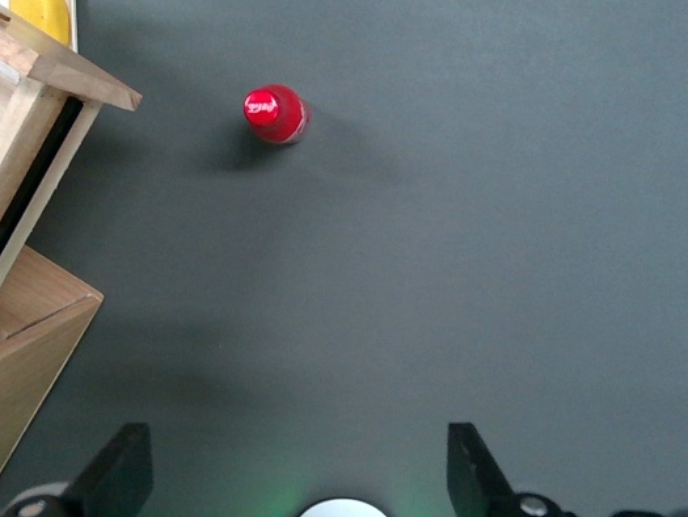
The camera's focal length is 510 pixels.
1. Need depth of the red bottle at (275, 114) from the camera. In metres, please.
Somewhere near 0.389 metres.
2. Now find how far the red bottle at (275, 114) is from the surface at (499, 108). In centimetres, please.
It's about 29.4 centimetres.
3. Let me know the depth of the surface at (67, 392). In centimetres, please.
It's 63.9 centimetres away.
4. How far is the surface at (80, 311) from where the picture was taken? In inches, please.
Depth: 21.7 inches.
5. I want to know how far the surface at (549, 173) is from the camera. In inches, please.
I'd say 23.0 inches.
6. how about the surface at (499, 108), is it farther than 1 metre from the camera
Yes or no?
no
